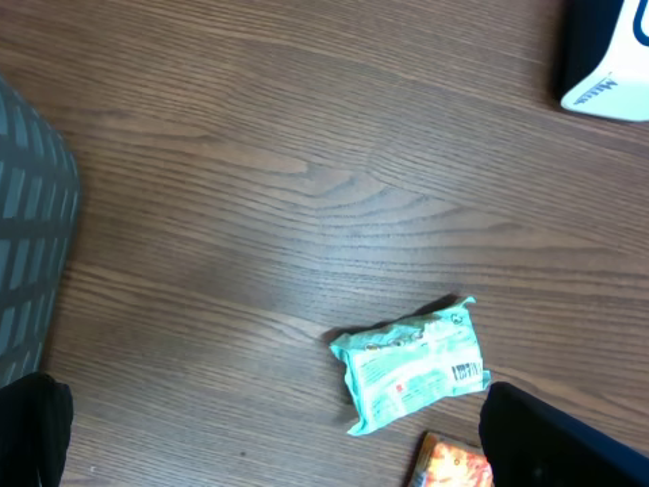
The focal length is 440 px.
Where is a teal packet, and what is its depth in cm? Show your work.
Location: (414, 359)
Endpoints: (398, 321), (423, 407)
Apparent span = √((423 − 398)² + (407 − 321)²) = 90 px
Real span ≈ 6.9 cm
Depth = focal length × real span ÷ apparent span = 440 × 6.9 ÷ 90 = 33.7 cm
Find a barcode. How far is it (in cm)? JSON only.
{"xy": [465, 371], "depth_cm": 34.3}
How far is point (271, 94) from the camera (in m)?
0.352
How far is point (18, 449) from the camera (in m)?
0.081
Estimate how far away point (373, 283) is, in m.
0.358
